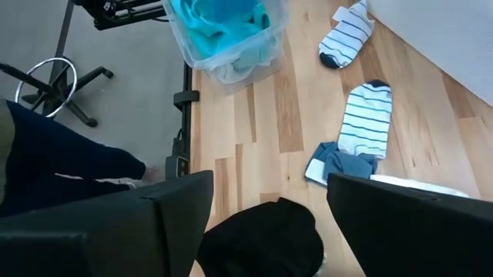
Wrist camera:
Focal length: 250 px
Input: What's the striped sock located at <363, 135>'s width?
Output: I'd estimate 80 mm.
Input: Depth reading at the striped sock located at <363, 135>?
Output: It's roughly 451 mm from the lens.
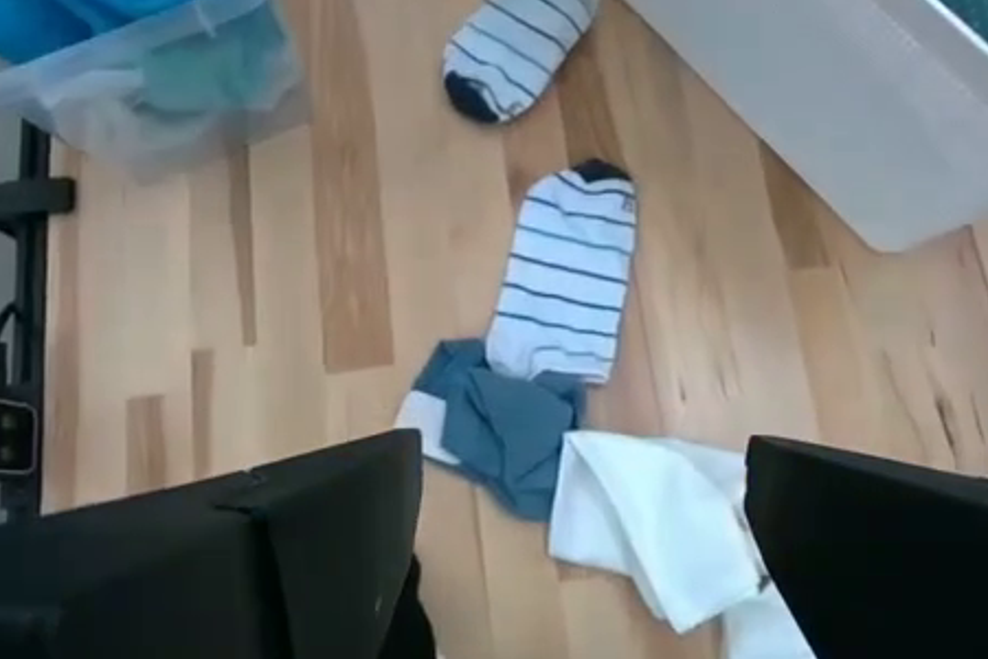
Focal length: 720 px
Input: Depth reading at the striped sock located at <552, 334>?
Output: It's roughly 459 mm from the lens.
